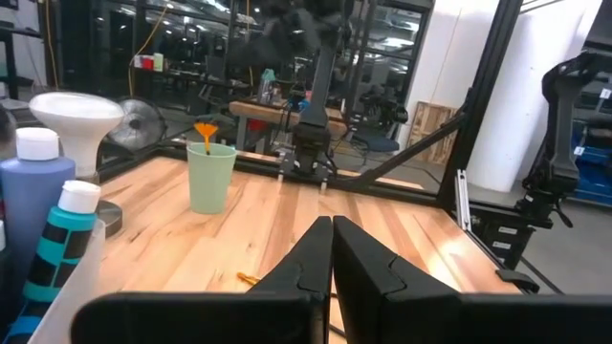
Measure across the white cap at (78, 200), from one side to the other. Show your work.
Physical span ≈ 2.6 cm
Edges: (76, 212), (83, 182)
Span in pixels = sqrt((83 - 76)^2 + (212 - 182)^2) = 31 px
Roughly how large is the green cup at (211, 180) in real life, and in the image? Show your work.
Physical span ≈ 12.3 cm
Edges: (211, 143), (211, 213)
Span in pixels = 213 - 143 = 70 px
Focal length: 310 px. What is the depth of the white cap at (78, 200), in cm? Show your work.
Distance from the camera = focal length * physical span / span in pixels = 310 * 2.6 / 31 = 26.0 cm
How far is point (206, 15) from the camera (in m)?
3.832
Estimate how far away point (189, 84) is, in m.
3.722
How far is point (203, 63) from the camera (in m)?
3.887
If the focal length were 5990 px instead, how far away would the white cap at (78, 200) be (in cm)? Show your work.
Distance from the camera = focal length * physical span / span in pixels = 5990 * 2.6 / 31 = 502.4 cm
